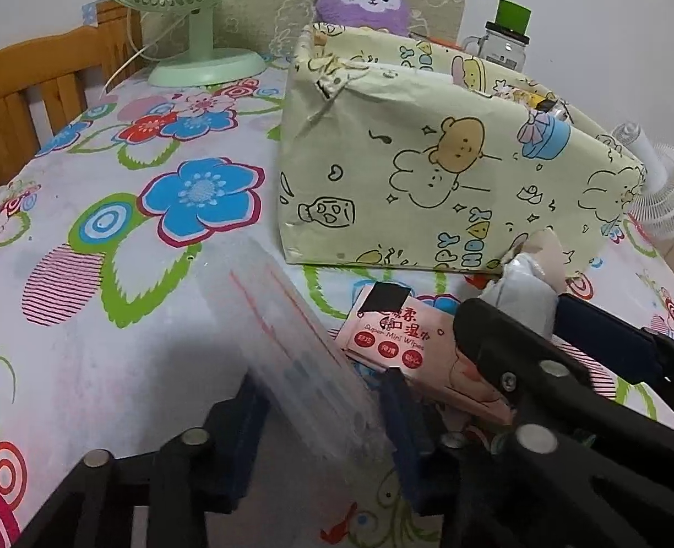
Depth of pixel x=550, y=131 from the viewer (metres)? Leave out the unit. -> 0.111
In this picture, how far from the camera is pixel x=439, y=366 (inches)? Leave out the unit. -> 5.2
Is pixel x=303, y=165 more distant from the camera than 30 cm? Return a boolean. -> False
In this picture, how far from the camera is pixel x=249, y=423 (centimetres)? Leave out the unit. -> 8.2
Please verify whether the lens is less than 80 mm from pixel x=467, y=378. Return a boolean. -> False
